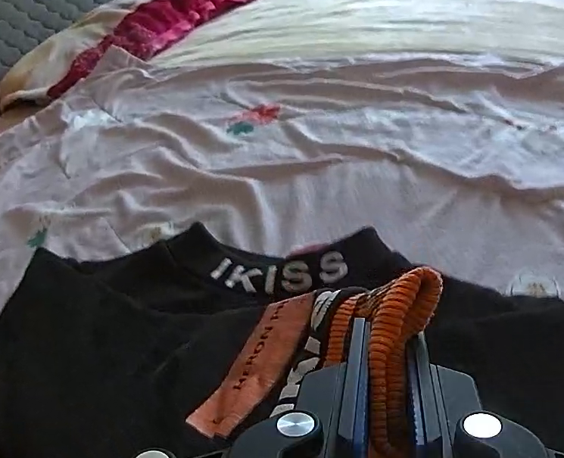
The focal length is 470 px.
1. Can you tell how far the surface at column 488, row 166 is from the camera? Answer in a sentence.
From the viewpoint of this photo, the surface at column 488, row 166 is 35.3cm away.
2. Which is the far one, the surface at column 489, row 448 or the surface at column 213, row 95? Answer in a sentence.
Of the surface at column 489, row 448 and the surface at column 213, row 95, the camera is farther from the surface at column 213, row 95.
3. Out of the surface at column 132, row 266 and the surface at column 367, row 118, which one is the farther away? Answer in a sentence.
Ranking the surface at column 132, row 266 and the surface at column 367, row 118 by depth, the farther comes out as the surface at column 367, row 118.
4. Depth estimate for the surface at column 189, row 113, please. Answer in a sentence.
From the lens, the surface at column 189, row 113 is about 57.6cm away.
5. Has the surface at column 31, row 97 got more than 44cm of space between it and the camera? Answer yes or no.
yes
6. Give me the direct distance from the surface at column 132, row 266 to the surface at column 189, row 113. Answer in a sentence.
The actual distance between the surface at column 132, row 266 and the surface at column 189, row 113 is close to 29.2cm.
